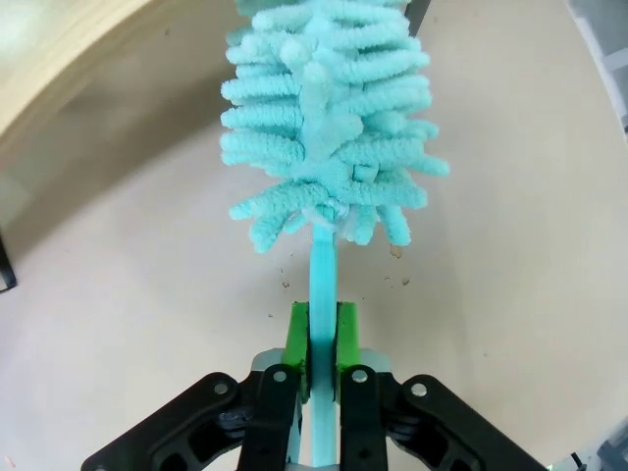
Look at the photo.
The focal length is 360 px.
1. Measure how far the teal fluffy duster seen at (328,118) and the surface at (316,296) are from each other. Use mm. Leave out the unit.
62
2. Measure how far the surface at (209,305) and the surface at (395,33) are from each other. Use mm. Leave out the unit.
215
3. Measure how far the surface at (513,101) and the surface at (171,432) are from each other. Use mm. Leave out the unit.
260
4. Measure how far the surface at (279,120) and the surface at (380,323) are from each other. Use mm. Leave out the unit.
174
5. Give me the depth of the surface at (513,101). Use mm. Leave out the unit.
204
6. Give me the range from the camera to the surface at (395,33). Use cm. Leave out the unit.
9.7
